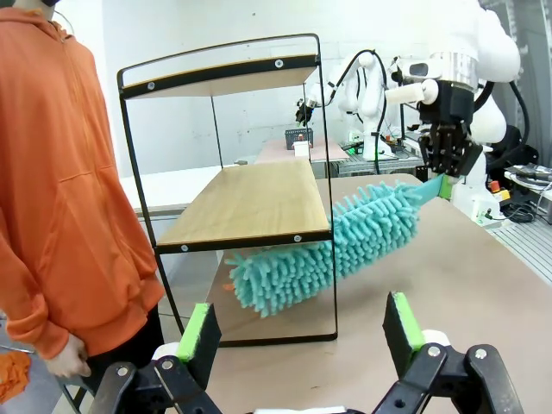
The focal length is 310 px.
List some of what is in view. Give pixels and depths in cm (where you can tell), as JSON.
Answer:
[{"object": "teal fluffy duster", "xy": [328, 247]}, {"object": "shelf", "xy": [249, 203], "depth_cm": 44.3}]

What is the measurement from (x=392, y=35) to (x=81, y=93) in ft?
12.092

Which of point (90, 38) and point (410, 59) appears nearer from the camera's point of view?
point (90, 38)

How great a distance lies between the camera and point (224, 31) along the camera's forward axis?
319.0cm

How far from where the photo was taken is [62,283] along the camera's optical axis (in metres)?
0.402

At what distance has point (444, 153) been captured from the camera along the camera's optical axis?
434 millimetres

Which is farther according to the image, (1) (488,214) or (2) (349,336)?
(1) (488,214)

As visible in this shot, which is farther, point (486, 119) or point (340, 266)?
point (486, 119)

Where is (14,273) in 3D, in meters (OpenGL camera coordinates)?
(-0.354, -0.083, -0.308)

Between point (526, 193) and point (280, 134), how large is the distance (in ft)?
9.498

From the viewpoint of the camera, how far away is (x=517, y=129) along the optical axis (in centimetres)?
198.2

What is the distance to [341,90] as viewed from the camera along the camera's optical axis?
2.755 metres

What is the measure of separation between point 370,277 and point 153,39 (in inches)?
109.03

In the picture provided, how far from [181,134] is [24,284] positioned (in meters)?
2.964

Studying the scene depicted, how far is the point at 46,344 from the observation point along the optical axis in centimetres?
34.7

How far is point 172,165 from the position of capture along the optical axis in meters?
2.763

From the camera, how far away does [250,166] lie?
2.244 feet

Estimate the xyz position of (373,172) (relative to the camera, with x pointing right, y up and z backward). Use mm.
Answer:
(648, 269, -2032)
